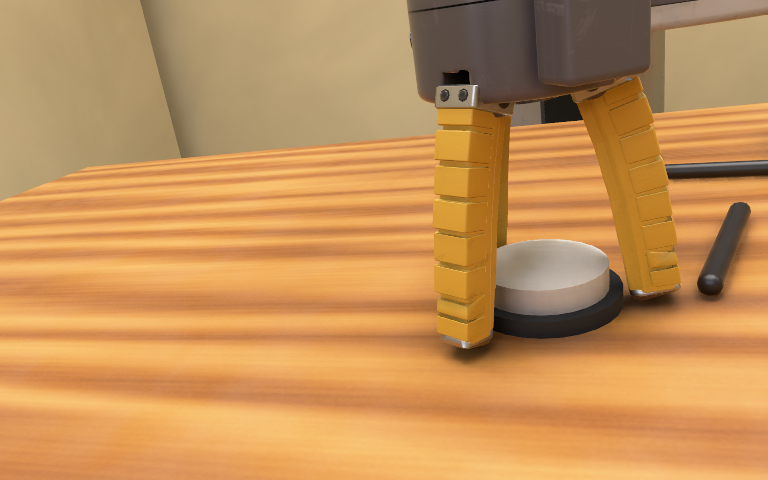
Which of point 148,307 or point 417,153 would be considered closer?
point 148,307

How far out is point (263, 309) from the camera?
1.102 feet

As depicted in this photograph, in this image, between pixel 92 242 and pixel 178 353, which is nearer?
pixel 178 353

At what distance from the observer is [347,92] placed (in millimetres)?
1812

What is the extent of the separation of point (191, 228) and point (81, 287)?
110mm

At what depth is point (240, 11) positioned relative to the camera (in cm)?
180.2

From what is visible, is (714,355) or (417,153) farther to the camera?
(417,153)

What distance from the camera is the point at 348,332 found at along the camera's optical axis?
0.297 meters

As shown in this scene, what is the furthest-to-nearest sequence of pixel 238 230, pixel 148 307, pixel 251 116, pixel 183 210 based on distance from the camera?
1. pixel 251 116
2. pixel 183 210
3. pixel 238 230
4. pixel 148 307

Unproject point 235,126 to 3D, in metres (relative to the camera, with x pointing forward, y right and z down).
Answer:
(1.942, -0.465, -0.355)

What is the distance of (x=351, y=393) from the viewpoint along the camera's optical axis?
0.249m

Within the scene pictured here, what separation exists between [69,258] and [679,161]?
475 millimetres

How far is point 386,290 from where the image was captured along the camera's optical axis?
1.101 feet

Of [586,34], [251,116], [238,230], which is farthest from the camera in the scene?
[251,116]

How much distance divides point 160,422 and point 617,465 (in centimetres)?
17.2

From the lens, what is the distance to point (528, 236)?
0.379 m

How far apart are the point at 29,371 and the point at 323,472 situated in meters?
0.185

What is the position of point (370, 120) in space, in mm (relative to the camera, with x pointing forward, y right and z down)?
(1826, -40, -352)

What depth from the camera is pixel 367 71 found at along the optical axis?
1774 mm

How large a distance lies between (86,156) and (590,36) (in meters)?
1.568

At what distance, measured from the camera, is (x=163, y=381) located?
279 millimetres

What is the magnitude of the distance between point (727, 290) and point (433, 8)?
0.601 ft

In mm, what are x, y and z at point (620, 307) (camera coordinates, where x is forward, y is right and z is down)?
(277, 106, 30)
